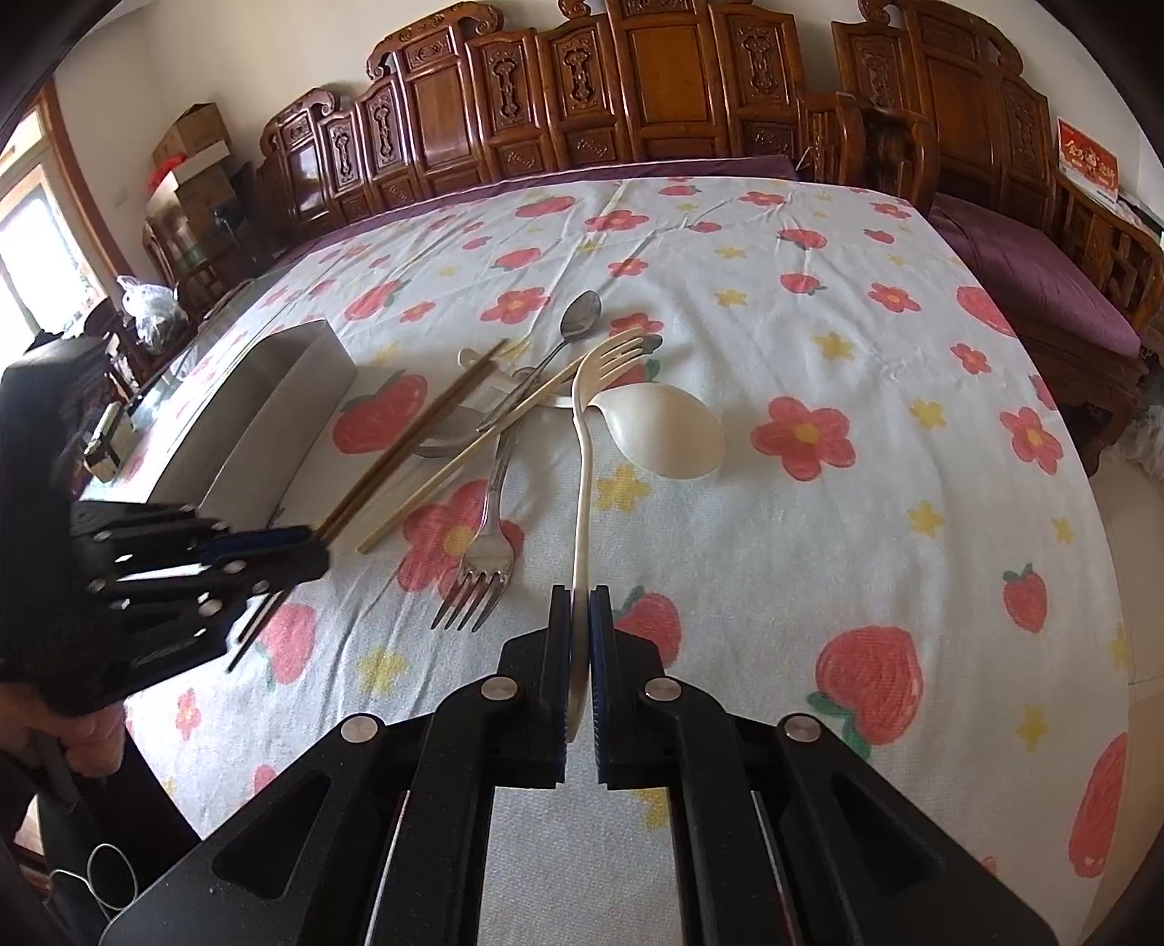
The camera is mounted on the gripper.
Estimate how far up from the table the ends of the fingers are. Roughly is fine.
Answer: I'd estimate 5 cm.
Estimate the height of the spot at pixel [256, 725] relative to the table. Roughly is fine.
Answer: Its height is 0 cm.
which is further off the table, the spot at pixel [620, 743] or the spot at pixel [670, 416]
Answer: It's the spot at pixel [620, 743].
